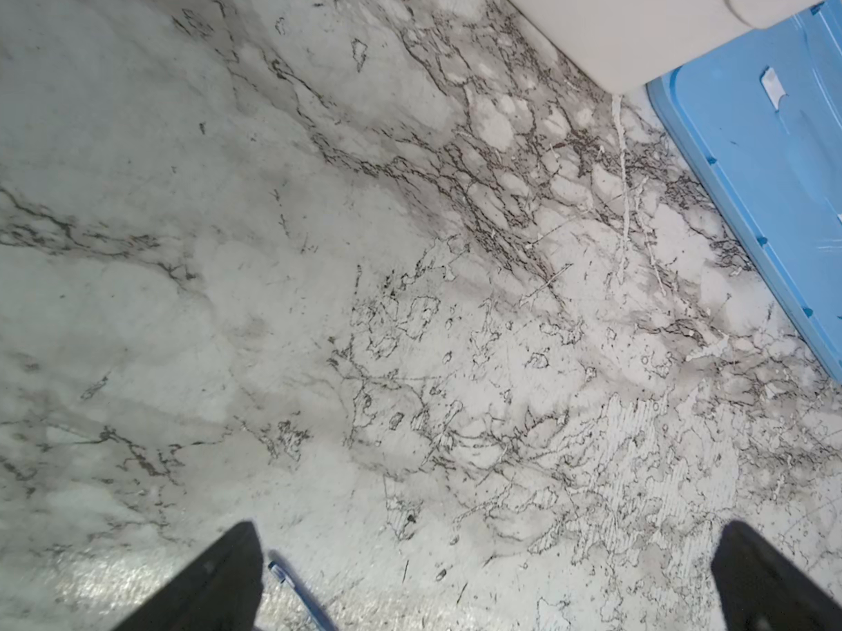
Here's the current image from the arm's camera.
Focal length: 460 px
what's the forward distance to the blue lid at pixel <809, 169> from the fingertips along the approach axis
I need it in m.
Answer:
0.336 m.
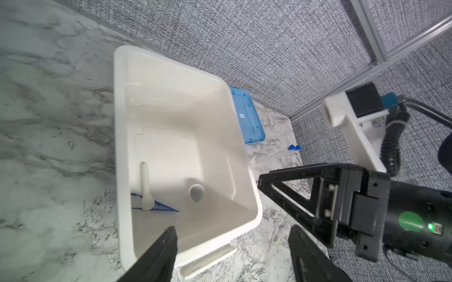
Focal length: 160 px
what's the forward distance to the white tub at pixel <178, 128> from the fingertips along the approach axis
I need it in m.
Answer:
0.374 m.
